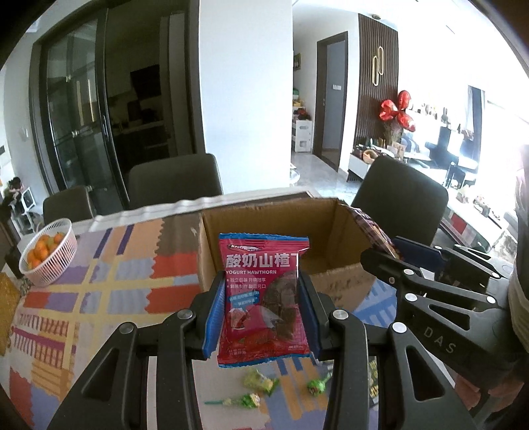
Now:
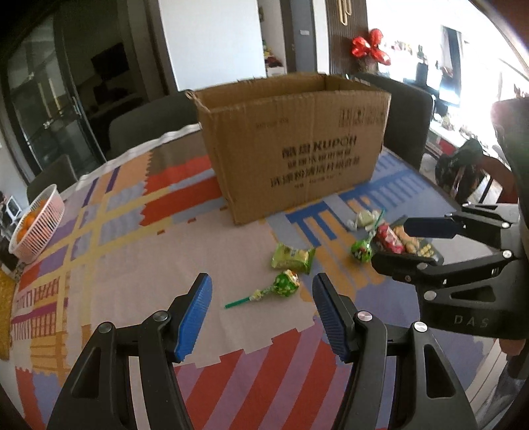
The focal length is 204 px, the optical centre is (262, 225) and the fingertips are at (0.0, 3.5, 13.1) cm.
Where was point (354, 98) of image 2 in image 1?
[347, 272]
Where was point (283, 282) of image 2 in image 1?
[248, 401]
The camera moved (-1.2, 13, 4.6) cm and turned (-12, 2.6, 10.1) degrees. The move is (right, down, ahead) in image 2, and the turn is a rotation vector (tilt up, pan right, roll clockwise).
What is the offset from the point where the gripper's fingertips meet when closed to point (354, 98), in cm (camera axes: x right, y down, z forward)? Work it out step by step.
In image 1: (347, 272)
Lens distortion: too large to triangulate
Estimated depth ≈ 17.3 cm
Right of the camera ≈ 10.1 cm
Down from the camera ≈ -13.7 cm
Offset = (right, down, depth) - fingertips = (10.1, -13.7, 17.3) - (0.0, 3.5, 13.1) = (10.1, -17.2, 4.2) cm
Would closing now pinch that exact spot? no
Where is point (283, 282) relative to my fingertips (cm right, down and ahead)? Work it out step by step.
In image 1: (248, 401)
Lens distortion: too large to triangulate
Estimated depth ≈ 18.2 cm
Right of the camera ≈ 2.0 cm
Down from the camera ≈ 5.3 cm
Offset = (right, down, depth) - fingertips = (2.0, 5.3, 18.2) - (0.0, 3.5, 13.1) = (2.0, 1.8, 5.1) cm
Would closing now pinch that exact spot? no
